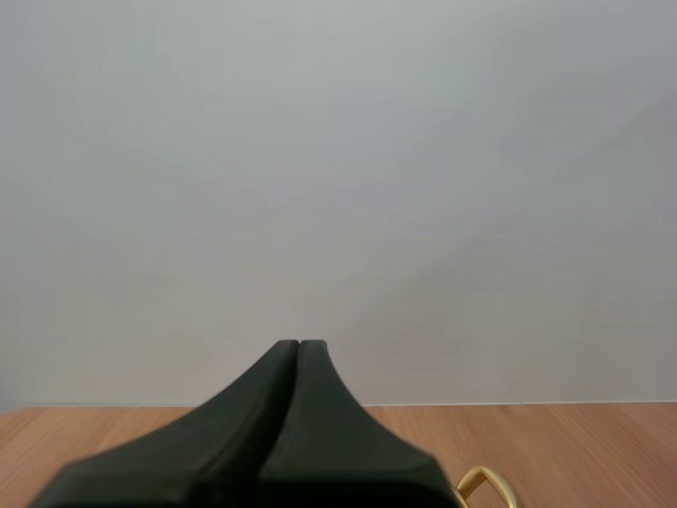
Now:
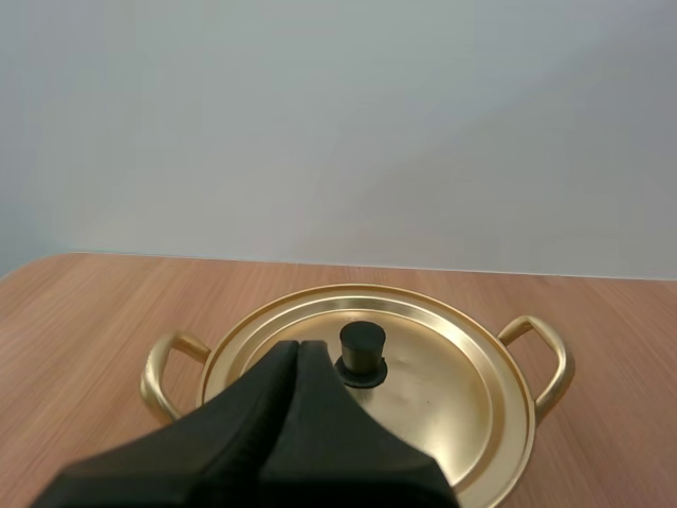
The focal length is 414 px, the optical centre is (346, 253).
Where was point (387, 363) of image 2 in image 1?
out of view
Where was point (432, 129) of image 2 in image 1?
[386, 276]
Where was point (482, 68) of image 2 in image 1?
[425, 224]
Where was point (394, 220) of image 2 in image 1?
[358, 359]
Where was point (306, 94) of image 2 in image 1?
[272, 250]
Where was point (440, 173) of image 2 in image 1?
[397, 313]
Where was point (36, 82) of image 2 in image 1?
[23, 246]
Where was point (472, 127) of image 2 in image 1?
[422, 272]
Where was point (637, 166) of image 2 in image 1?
[571, 299]
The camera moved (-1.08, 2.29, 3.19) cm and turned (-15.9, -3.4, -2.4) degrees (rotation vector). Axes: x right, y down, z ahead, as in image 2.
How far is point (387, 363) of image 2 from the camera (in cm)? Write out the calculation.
In image 1: out of view, so can't triangulate
Estimated depth ≈ 22.3 cm
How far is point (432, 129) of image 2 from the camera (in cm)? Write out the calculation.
In image 1: (386, 276)
Lens distortion: small
Corrected for the turn = (386, 276) rotated by (15.9, 3.4, 2.4) degrees = (414, 162)
Parallax in y = 162 − 129 = 33 px
Pixels from centre = 162 − 253 = -91 px
Depth = (focal length × move down − pixels from centre × move ahead) / parallax = (414 × 2.29 − (-91) × 3.19) / 33 = (948.06 − (-290.29)) / 33 = 1238.35 / 33 = 37.5 cm
